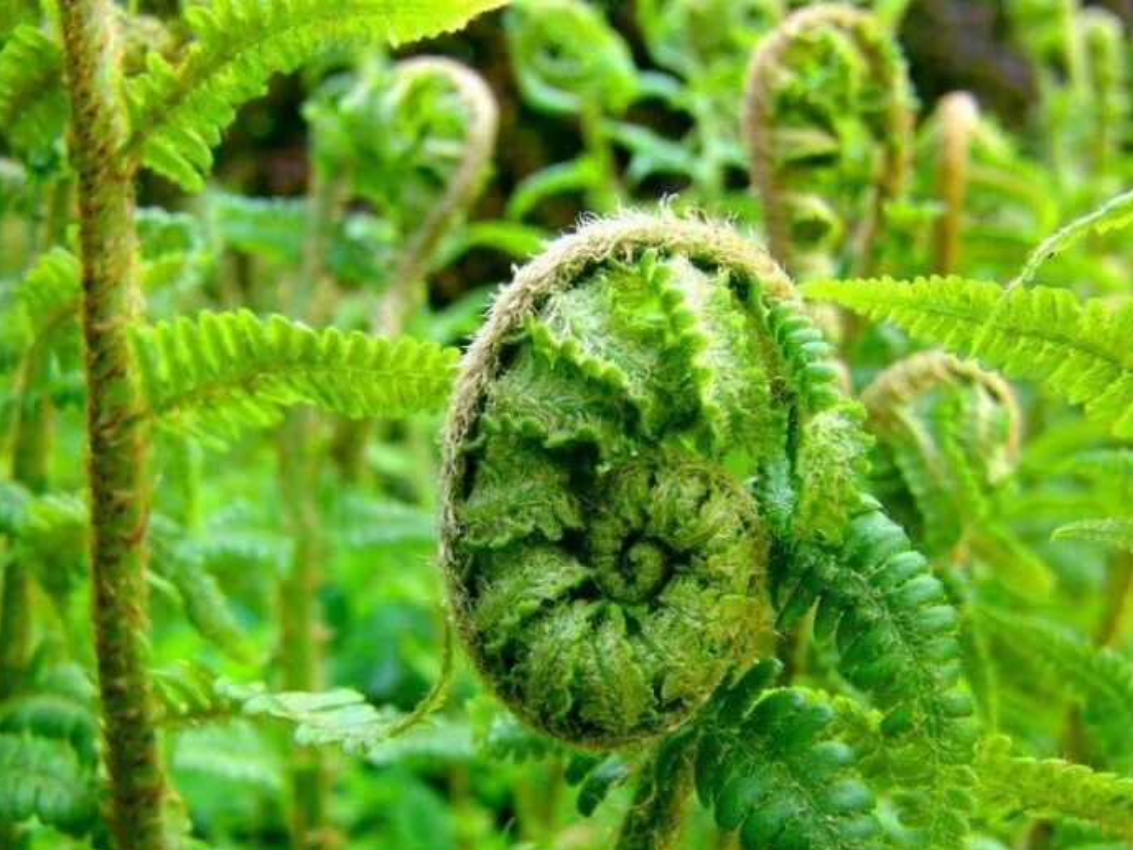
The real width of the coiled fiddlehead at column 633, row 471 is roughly 4 cm.
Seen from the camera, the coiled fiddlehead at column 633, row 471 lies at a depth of 23 cm.
